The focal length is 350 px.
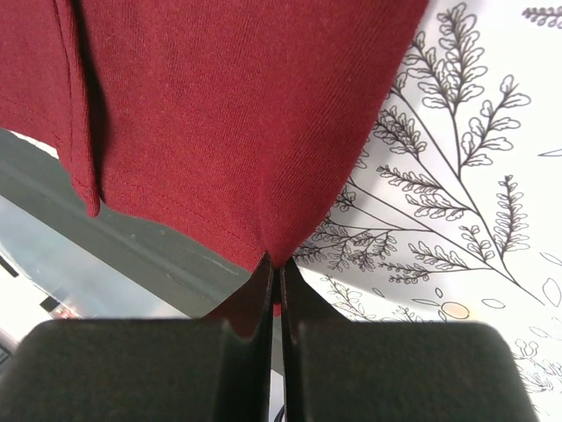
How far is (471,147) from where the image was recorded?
8.2cm

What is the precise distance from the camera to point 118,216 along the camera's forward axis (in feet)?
0.724

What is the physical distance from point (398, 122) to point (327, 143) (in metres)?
0.019

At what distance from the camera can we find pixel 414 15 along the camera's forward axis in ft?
0.224

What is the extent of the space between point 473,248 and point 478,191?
0.021 m

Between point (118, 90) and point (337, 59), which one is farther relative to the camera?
point (118, 90)

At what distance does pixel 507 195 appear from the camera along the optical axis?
85mm

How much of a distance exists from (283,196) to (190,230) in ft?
0.243

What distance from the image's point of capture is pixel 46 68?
0.145 m

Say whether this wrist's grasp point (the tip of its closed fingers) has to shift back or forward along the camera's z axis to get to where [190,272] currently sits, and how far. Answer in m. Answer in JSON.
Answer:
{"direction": "forward", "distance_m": 0.072}

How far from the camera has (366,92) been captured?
82 mm

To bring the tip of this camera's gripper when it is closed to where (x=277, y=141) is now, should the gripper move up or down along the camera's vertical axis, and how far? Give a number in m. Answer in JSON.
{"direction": "up", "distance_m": 0.041}

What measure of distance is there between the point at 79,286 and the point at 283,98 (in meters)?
0.458

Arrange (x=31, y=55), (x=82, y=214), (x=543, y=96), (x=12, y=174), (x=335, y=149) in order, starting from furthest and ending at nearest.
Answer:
(x=12, y=174)
(x=82, y=214)
(x=31, y=55)
(x=335, y=149)
(x=543, y=96)

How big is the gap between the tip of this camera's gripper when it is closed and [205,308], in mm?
121

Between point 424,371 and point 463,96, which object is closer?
point 424,371

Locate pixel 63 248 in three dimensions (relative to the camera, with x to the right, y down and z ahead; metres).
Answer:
(-0.227, 0.035, 0.357)

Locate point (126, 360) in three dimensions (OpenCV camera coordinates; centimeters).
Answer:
(-1.4, 1.3, 3.2)

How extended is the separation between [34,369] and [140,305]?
0.343m

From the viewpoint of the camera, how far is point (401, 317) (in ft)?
0.456

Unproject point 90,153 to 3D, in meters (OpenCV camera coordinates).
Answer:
(-0.088, -0.028, 0.158)

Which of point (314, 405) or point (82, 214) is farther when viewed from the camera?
point (82, 214)

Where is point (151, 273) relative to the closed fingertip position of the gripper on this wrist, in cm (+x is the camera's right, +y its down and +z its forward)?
(-9.8, 2.6, 11.3)

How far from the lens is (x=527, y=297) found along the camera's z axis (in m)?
0.101

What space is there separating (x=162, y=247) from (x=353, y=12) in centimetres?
18.3

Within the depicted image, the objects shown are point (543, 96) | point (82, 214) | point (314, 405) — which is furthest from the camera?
point (82, 214)

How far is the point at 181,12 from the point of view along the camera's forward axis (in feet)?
0.314
